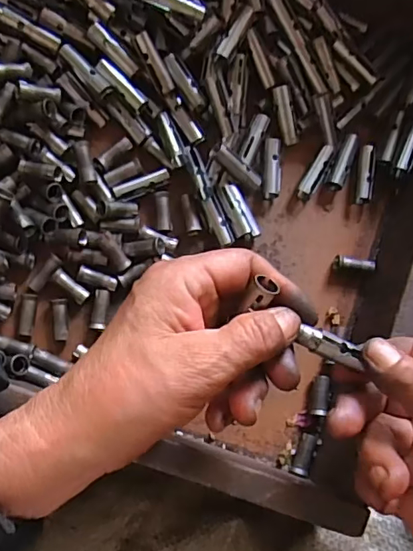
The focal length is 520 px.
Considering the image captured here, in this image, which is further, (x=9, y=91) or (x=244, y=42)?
(x=244, y=42)

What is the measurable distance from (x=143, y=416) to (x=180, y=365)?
0.080 ft

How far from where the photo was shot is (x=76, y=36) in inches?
12.91

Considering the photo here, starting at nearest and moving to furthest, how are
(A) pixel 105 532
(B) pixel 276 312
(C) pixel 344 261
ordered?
(B) pixel 276 312 < (A) pixel 105 532 < (C) pixel 344 261

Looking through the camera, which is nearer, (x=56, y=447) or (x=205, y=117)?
(x=56, y=447)

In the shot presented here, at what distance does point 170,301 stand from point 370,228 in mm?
190

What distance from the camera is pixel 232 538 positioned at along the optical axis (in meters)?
0.309

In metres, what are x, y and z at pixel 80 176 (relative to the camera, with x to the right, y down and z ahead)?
(-0.078, -0.061, 0.321)

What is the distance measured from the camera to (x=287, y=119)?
344 mm

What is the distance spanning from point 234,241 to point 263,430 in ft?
0.396

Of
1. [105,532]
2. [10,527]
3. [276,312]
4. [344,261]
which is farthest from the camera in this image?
[344,261]

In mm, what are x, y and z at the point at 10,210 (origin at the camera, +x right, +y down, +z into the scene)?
(-116, -38, 306)

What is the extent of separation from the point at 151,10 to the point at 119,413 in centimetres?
25.1

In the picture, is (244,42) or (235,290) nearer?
(235,290)

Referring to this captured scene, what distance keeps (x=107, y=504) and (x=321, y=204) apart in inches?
9.29

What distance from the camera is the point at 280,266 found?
0.342 m

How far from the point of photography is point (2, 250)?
1.003 feet

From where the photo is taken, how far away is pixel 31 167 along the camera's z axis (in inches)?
12.26

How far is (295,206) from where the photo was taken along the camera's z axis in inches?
13.76

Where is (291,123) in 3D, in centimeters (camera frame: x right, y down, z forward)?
(5.5, -9.8, 34.5)

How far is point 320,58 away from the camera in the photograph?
34.9 cm

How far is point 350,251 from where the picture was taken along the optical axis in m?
0.349

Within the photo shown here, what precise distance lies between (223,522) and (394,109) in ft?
0.949
